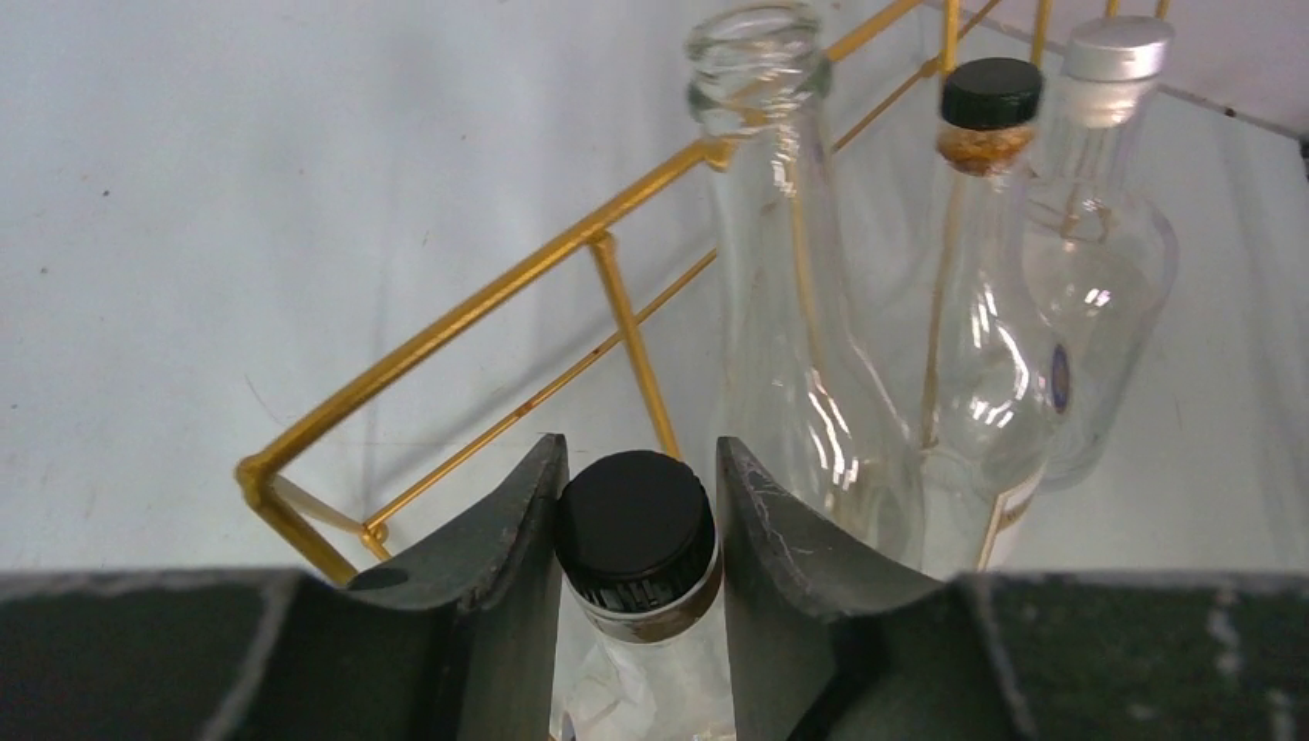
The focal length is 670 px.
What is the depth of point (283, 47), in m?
0.350
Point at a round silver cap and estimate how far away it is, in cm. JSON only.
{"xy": [1115, 53], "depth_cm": 23.4}
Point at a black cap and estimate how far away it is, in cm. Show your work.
Pixel: (633, 528)
Edges: (562, 567), (706, 495)
Span in pixels = sqrt((706 - 562)^2 + (567 - 495)^2) = 161 px
Physical span ≈ 2.7 cm
Depth = focal length * physical span / span in pixels = 670 * 2.7 / 161 = 11.2 cm
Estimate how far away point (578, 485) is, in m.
0.118
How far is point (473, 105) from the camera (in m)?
0.378
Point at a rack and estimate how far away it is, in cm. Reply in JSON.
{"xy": [280, 500], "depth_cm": 11.9}
